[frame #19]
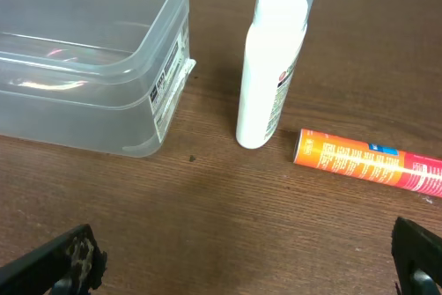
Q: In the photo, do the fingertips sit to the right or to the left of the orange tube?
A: left
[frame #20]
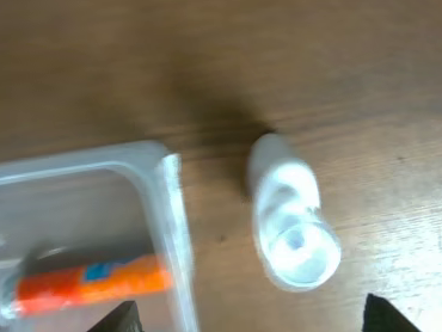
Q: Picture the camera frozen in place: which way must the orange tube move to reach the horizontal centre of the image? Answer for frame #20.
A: right
